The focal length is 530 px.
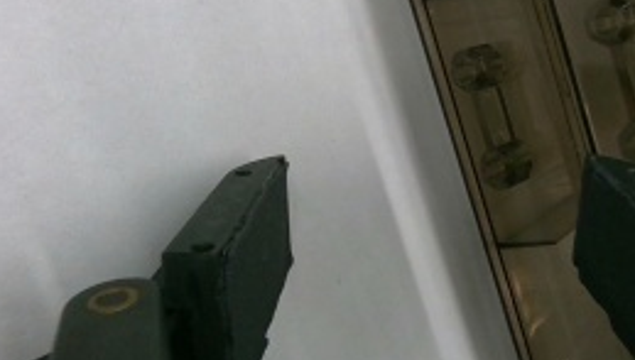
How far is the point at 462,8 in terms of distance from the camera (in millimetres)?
132

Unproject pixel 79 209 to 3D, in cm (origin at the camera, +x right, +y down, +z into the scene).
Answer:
(-3.7, 0.5, 9.0)

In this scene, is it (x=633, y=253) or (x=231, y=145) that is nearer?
(x=633, y=253)

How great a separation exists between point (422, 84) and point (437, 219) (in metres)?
0.04

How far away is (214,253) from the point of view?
0.07 metres

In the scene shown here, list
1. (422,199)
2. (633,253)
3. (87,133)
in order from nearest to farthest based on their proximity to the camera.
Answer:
(633,253) < (87,133) < (422,199)

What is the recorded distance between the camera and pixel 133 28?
0.10 metres

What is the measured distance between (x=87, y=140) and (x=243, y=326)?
43mm

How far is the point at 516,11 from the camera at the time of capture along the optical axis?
121 mm

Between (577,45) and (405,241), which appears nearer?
(577,45)

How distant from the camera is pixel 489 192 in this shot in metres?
0.14

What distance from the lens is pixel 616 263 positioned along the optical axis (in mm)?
75

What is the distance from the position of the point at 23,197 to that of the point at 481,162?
0.10 m

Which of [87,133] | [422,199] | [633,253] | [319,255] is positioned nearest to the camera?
[633,253]

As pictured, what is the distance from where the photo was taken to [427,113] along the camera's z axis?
0.463 ft

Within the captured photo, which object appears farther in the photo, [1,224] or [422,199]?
[422,199]

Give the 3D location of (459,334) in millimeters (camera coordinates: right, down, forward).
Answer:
(37, 40, 137)

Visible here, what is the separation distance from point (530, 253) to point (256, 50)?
88 mm

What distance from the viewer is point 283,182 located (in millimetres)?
91

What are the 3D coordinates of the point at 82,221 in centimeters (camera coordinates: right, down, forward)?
(-3.7, 0.6, 9.0)

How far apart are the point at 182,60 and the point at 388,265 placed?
0.210 ft

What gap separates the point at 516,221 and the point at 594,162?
0.06 m

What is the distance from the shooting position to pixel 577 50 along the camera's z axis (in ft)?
0.36
